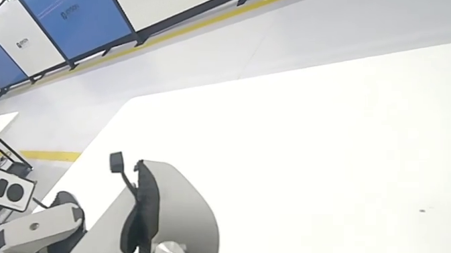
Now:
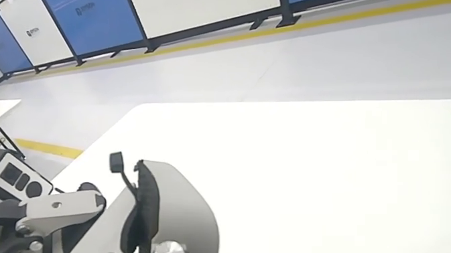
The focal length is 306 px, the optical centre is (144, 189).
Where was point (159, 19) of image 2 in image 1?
[144, 10]
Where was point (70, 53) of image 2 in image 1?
[62, 58]
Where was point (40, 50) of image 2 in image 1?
[32, 60]
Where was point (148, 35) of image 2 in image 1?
[135, 27]
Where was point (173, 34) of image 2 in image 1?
[160, 23]
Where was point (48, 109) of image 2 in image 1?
[48, 117]
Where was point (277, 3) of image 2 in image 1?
out of view
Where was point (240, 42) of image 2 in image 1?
[228, 20]
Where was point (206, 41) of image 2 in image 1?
[194, 25]
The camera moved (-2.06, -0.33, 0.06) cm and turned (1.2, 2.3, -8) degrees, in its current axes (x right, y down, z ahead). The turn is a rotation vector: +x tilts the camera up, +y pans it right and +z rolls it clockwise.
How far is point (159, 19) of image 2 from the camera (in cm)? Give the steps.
Match in image 1: (144, 10)
Lens distortion: small
Without the rotation = (144, 10) rotated by (-1.2, -2.3, 8) degrees = (156, 19)
Parallax in x = 156 - 159 = -3 px, too small to triangulate
Estimated depth ≈ 293.2 cm
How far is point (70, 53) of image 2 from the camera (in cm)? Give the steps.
Match in image 1: (62, 58)
Lens distortion: small
Without the rotation = (62, 58) rotated by (-1.2, -2.3, 8) degrees = (68, 53)
Parallax in x = 68 - 70 = -2 px, too small to triangulate
Estimated depth ≈ 395.8 cm
